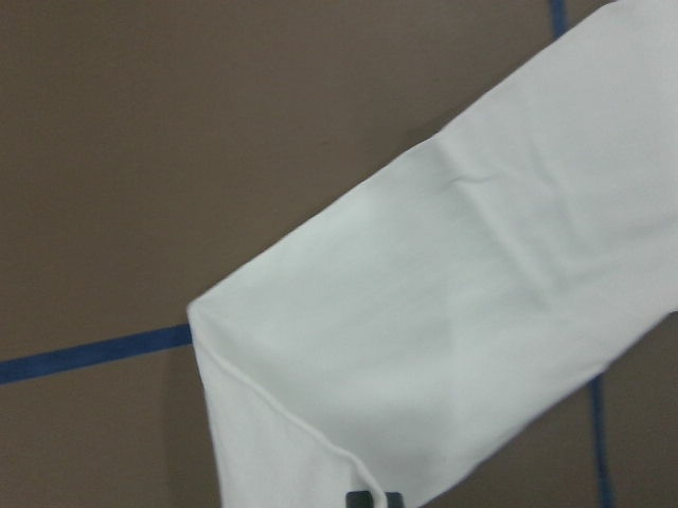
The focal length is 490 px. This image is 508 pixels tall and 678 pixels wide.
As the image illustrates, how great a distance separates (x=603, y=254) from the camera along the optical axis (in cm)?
29.7

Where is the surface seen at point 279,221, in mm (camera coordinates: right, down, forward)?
(-31, -18, 254)

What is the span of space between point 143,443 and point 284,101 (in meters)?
0.186

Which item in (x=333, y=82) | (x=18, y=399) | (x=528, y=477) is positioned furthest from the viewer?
(x=528, y=477)

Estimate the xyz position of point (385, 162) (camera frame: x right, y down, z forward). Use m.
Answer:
(0.025, -0.051, 0.268)

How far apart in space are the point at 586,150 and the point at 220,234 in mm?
219

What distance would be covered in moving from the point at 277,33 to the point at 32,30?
0.375ft

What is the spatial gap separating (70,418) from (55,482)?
0.099 feet

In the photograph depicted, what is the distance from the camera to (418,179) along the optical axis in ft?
0.882

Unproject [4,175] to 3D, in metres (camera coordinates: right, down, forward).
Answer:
(-0.151, -0.037, 0.222)

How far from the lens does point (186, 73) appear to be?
0.803 feet

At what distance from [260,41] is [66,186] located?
4.72 inches

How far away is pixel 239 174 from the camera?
9.88 inches

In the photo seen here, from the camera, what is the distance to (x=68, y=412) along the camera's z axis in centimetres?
22.8

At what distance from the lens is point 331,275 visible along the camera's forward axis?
25.3 centimetres

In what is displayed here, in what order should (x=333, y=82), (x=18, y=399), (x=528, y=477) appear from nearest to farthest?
(x=18, y=399) < (x=333, y=82) < (x=528, y=477)

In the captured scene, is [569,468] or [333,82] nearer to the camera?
[333,82]

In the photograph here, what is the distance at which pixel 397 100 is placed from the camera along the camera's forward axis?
0.898 feet

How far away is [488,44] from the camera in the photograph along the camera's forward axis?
0.944ft

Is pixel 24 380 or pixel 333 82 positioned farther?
pixel 333 82

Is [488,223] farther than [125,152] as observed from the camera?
Yes

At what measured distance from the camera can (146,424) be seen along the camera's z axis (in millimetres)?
238

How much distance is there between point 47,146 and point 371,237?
160 millimetres
